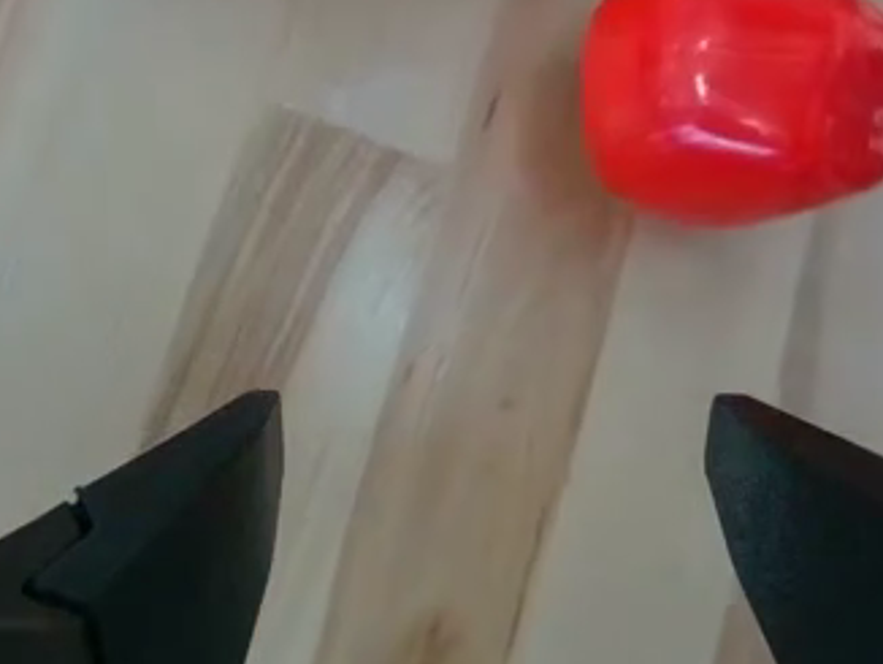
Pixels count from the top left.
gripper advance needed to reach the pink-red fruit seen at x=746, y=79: 6.1 centimetres
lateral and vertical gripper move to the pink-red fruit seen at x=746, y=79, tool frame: right by 4.7 centimetres; up by 3.6 centimetres
